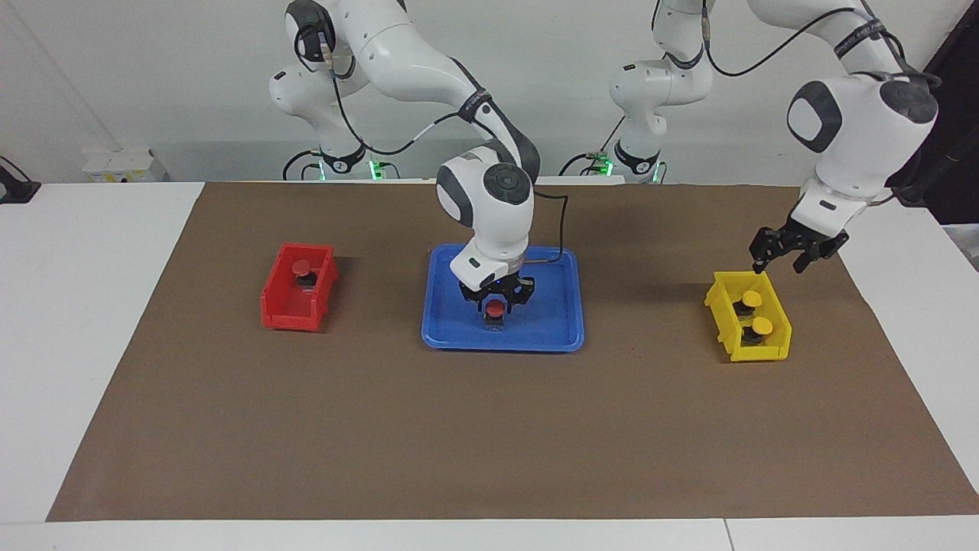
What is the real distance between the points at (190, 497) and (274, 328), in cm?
32.7
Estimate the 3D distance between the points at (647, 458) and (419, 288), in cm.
57.1
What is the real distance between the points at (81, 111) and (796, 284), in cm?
235.7
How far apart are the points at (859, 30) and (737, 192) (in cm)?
56.9
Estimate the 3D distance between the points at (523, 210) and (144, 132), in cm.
182.5
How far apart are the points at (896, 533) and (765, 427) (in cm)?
23.9
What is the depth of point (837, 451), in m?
0.859
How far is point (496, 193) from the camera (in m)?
0.647
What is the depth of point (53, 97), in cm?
166.1
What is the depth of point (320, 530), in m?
0.771
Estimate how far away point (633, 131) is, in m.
1.239
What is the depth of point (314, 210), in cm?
117.7
